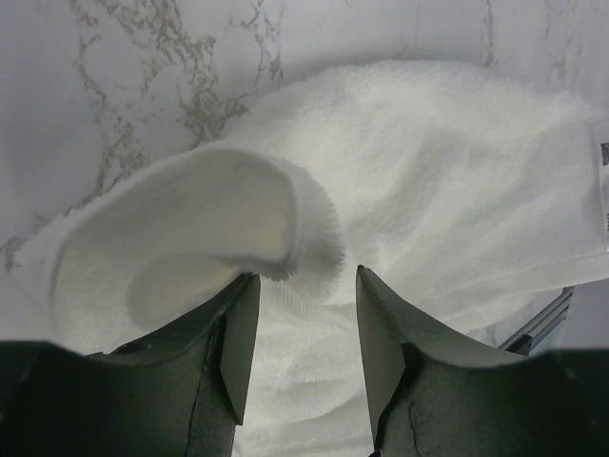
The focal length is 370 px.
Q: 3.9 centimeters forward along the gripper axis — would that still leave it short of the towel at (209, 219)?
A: no
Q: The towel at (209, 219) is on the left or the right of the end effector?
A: left
